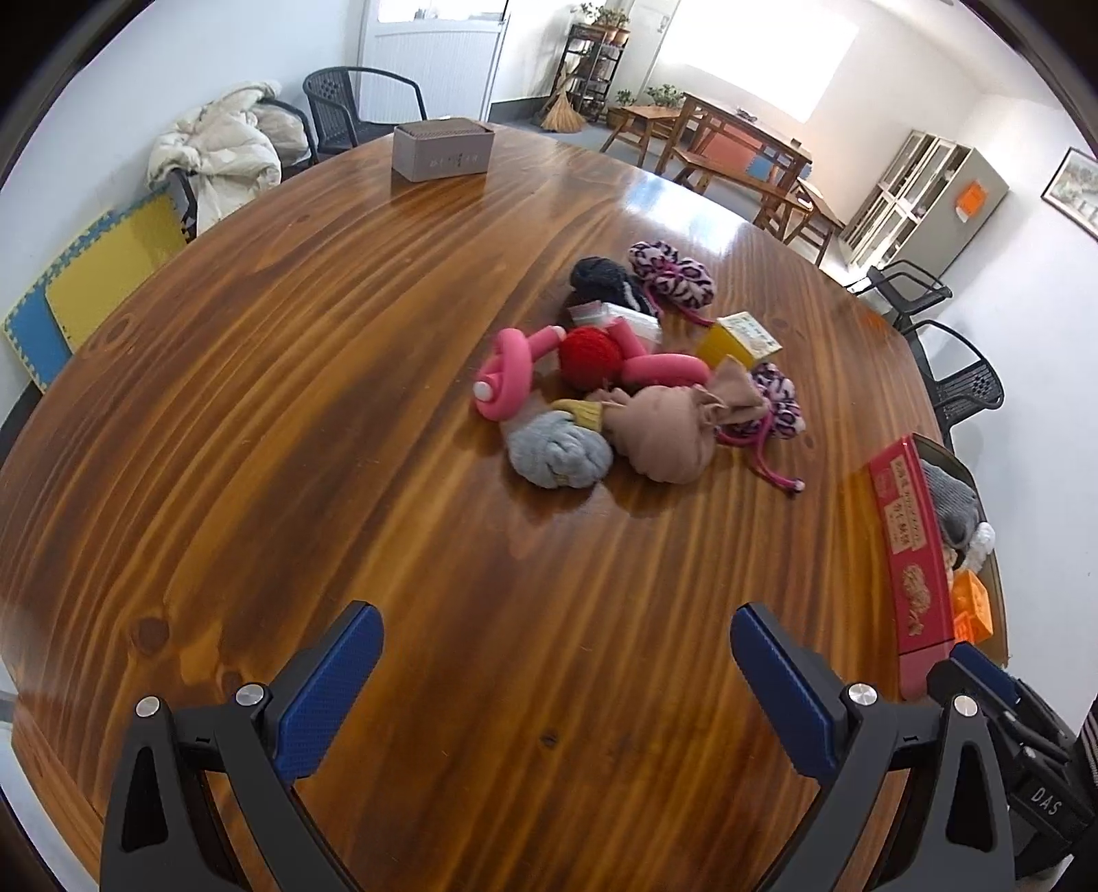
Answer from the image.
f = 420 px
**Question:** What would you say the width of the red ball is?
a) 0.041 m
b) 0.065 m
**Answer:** a

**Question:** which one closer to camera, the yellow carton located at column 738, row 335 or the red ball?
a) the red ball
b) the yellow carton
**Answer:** a

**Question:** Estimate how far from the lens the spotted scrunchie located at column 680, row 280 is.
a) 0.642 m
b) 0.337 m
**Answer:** b

